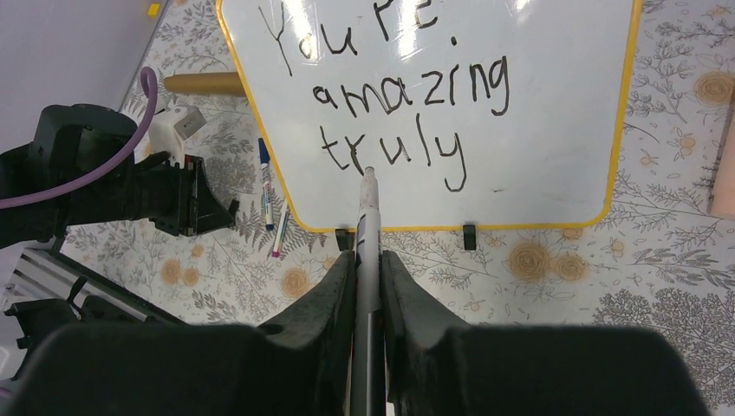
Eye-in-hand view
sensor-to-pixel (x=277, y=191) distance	53.5cm
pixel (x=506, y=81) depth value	32.1cm
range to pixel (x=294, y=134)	40.5cm
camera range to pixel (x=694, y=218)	37.1cm
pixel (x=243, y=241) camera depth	53.7cm
